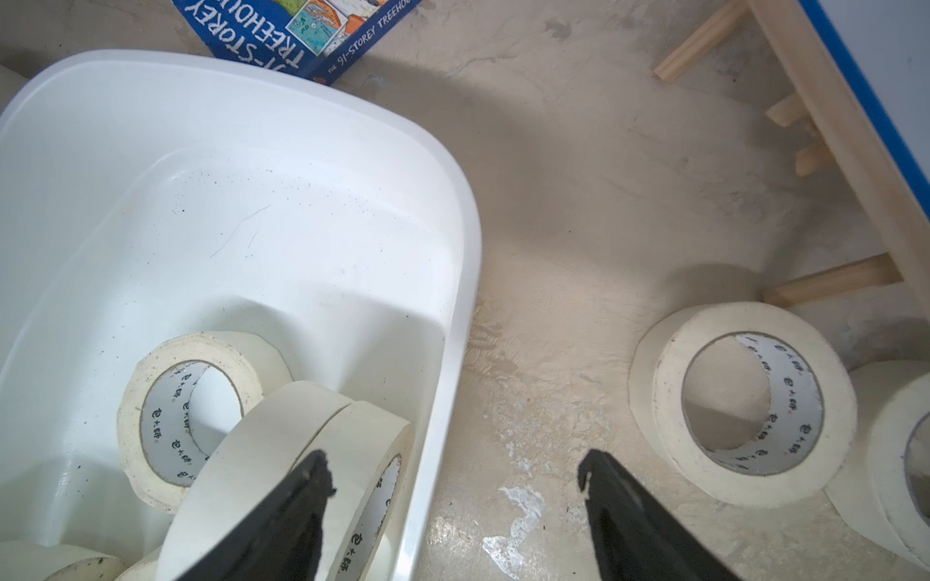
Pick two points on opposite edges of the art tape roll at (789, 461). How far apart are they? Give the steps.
Real size ≈ 11.6 cm
Opposite edges: (682, 473), (807, 324)
Size in pixels = √((807 − 682)² + (473 − 324)²) = 194 px
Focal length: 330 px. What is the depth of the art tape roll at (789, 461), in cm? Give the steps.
Distance from the camera = focal length × real size ÷ size in pixels = 330 × 11.6 ÷ 194 = 19.7 cm
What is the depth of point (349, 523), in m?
0.143
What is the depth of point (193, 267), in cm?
28.2
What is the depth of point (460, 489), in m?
0.246
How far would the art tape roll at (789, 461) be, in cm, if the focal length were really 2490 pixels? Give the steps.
Distance from the camera = focal length × real size ÷ size in pixels = 2490 × 11.6 ÷ 194 = 148.9 cm
